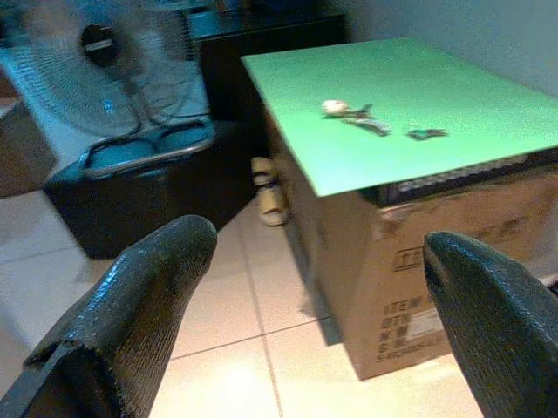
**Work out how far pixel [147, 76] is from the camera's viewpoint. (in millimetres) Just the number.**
960

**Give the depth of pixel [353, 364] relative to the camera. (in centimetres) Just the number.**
80.6

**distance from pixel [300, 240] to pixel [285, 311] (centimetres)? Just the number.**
24.1

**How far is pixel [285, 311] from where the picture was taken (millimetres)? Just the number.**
943

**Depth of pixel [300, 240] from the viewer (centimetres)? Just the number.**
110.5

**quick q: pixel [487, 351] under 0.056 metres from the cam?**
nope

